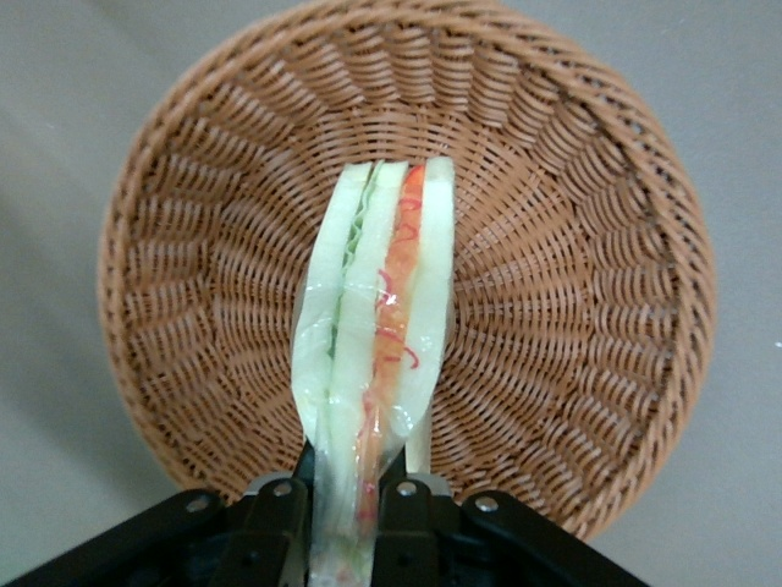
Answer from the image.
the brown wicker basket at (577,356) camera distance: 25.8 cm.
